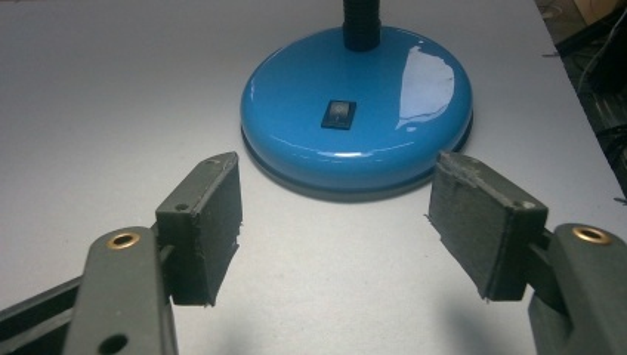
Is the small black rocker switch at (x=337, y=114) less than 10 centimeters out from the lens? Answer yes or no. No.
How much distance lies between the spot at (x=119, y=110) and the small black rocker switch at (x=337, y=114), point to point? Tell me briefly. Looks like 17.7 centimeters.
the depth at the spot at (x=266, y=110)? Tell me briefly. Looks like 18.4 centimeters.
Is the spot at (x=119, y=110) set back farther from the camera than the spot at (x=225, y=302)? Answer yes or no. Yes.
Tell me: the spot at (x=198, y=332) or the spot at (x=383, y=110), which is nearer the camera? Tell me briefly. The spot at (x=198, y=332).
